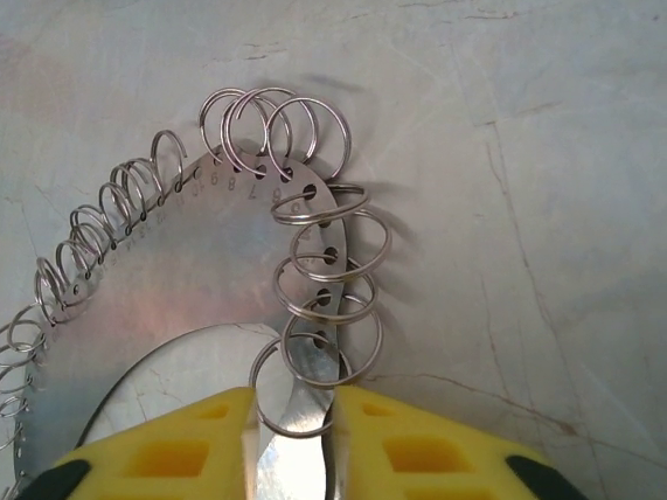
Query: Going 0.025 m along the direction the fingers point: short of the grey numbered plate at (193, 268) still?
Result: yep
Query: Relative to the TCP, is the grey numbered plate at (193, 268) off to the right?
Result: nope
